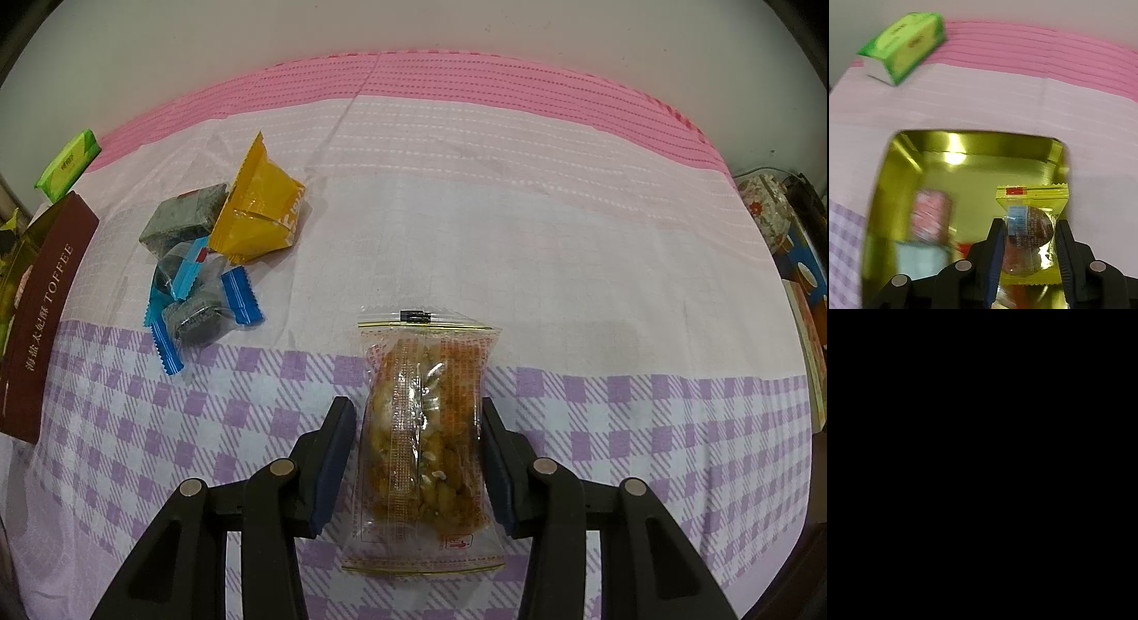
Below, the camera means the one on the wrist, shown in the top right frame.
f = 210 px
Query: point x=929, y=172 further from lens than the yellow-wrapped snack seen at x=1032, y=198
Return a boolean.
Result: True
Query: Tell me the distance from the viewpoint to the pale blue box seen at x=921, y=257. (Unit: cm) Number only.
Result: 18.0
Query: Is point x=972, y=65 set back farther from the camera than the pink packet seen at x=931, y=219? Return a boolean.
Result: True
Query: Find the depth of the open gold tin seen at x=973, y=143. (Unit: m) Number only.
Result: 0.218
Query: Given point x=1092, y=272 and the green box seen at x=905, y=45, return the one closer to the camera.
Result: point x=1092, y=272
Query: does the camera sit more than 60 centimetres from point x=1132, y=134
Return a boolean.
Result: False
